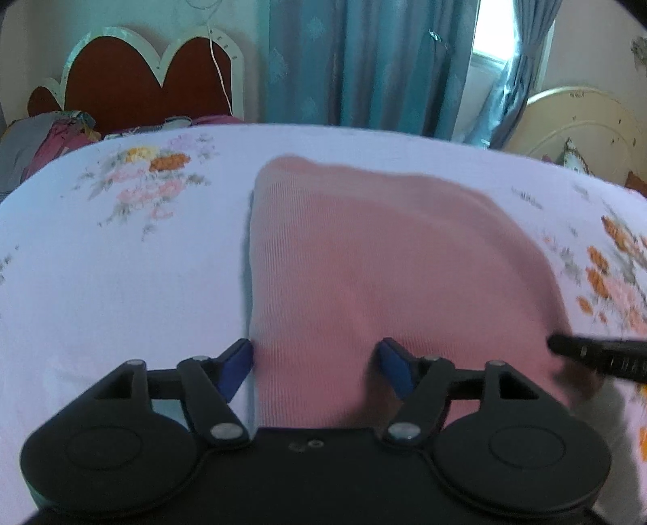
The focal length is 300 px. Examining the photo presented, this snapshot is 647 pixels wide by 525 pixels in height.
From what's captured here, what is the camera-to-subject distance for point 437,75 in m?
0.998

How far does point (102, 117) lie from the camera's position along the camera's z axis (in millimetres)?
1074

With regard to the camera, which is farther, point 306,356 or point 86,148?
point 86,148

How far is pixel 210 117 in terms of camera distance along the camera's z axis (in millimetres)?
1157

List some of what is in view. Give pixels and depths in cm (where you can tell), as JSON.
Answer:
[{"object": "cream round panel", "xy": [586, 121]}, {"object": "floral bed sheet", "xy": [121, 275], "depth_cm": 20.5}, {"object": "pink ribbed garment", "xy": [384, 263], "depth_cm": 19.5}, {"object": "red scalloped headboard", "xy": [142, 81], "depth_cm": 100.6}]

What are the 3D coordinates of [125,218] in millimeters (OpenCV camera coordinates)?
(-194, -56, 257)

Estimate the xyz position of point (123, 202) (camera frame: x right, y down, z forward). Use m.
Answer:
(-0.216, -0.080, 0.279)

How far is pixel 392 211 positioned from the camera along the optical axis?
0.233m

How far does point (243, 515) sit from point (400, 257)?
0.604ft

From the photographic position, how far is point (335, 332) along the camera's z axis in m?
0.156

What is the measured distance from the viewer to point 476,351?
0.526 feet

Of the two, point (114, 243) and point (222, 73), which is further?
point (222, 73)

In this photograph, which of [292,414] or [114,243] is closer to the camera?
[292,414]

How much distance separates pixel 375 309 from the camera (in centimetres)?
17.1

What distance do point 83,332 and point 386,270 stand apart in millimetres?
215

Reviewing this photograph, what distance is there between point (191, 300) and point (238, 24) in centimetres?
133.4

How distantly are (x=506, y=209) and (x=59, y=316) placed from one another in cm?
48.7

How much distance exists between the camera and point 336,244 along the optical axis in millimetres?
196
